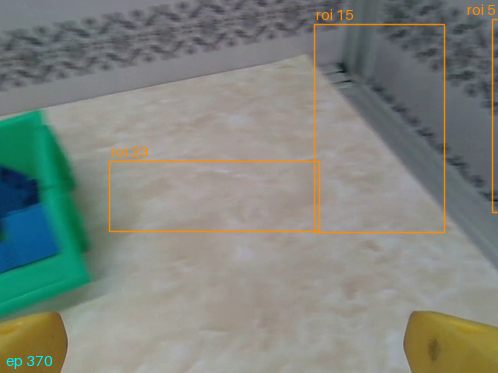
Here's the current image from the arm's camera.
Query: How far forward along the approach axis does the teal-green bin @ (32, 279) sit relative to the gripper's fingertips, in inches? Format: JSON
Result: {"result_in": 5.1}
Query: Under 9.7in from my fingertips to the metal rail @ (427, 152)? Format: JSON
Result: {"result": false}
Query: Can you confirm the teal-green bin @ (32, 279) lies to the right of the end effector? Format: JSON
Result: {"result": false}
